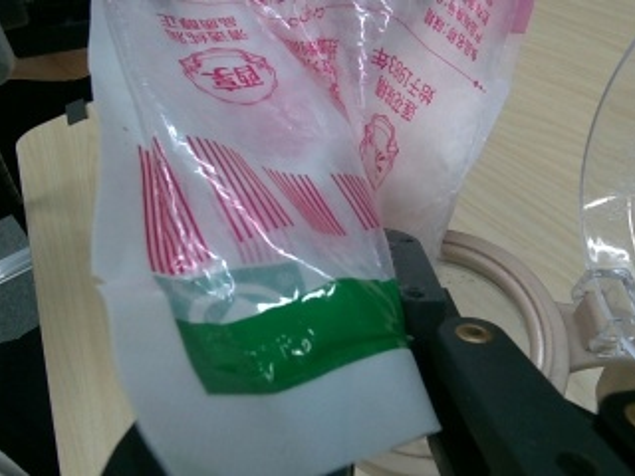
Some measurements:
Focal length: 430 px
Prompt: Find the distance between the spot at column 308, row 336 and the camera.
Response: Close to 68 millimetres.

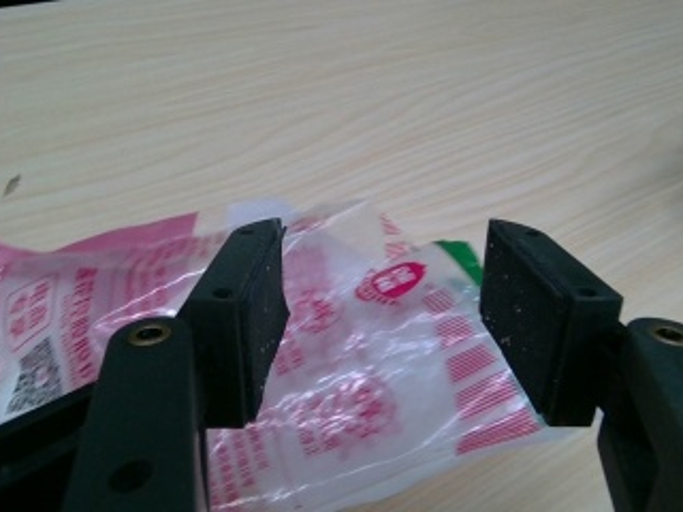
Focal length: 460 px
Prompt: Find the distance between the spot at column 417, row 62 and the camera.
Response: Close to 357 millimetres.

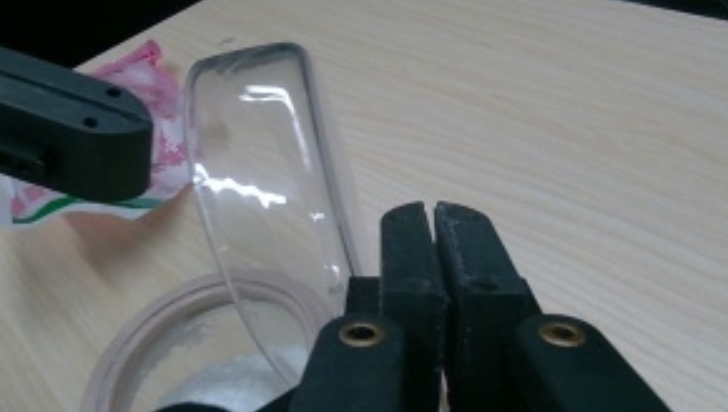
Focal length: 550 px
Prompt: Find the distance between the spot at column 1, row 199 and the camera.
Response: Close to 369 millimetres.

